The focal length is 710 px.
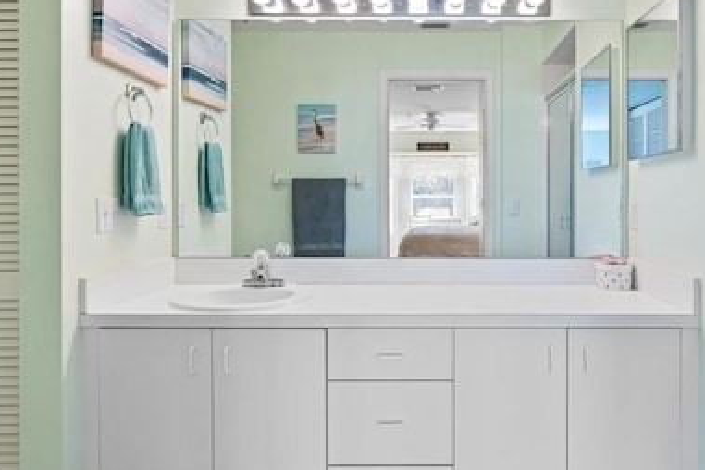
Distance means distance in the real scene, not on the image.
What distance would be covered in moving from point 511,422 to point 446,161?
1037 millimetres

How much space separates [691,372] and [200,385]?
1488mm

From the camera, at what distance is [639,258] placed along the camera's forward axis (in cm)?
253

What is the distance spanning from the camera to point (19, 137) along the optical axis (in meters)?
2.10

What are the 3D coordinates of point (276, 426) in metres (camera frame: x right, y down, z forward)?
(-0.22, 0.58, 2.21)

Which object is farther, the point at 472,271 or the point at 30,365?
the point at 472,271

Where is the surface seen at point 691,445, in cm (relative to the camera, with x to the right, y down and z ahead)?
(102, 64, 207)

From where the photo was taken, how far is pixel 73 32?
2.10m

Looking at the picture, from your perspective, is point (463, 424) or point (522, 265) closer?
point (463, 424)

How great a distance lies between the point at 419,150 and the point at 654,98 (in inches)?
34.9

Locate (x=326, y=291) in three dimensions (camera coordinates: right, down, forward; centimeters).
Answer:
(-9, 21, 272)

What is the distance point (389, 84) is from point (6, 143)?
1316 mm

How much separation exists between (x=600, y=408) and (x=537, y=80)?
128cm

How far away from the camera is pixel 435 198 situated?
2.74 m

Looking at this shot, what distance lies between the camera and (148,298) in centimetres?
257

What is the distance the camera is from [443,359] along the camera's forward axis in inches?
84.8

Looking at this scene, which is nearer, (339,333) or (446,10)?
(339,333)

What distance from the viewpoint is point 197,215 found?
9.39 feet

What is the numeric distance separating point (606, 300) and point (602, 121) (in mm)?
738

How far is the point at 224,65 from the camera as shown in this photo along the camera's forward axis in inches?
111

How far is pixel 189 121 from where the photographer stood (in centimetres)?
284
